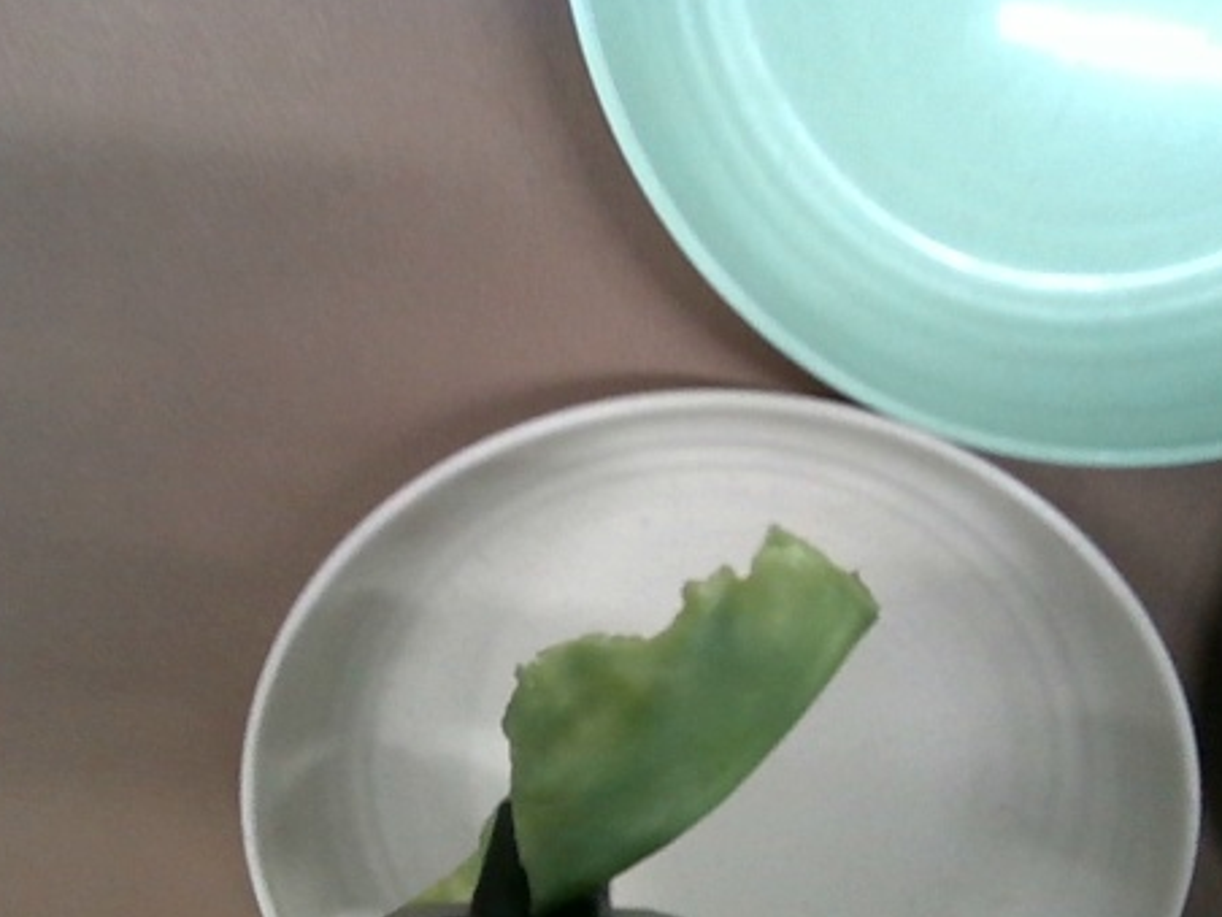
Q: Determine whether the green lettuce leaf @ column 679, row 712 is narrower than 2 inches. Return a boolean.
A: True
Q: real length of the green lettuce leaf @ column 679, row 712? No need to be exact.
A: 2 inches
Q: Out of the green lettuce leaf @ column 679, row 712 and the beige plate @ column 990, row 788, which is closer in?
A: The green lettuce leaf
